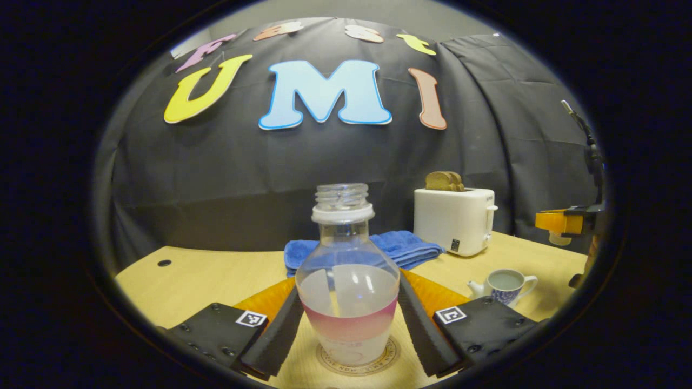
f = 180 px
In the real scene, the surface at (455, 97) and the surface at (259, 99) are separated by 775 mm, point to point.
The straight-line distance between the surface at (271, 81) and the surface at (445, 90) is 688 mm.
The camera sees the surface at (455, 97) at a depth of 520 mm.
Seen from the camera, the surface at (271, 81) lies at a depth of 385 mm.
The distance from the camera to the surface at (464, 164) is 547 mm.
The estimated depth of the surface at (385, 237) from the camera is 465 mm.
